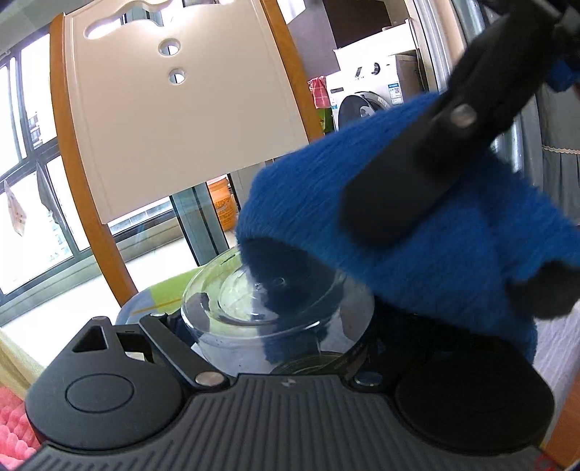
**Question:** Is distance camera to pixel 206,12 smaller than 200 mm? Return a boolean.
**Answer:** False

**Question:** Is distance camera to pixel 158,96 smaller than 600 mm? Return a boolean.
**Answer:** True

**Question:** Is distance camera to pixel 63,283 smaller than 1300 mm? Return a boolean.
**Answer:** False

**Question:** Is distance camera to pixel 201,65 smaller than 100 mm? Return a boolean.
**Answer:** False

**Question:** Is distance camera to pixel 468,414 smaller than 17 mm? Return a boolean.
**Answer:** False

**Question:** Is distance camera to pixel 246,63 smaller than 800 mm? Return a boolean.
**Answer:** True

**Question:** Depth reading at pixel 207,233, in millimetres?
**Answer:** ~709 mm

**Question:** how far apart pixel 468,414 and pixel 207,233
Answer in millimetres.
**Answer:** ~719 mm

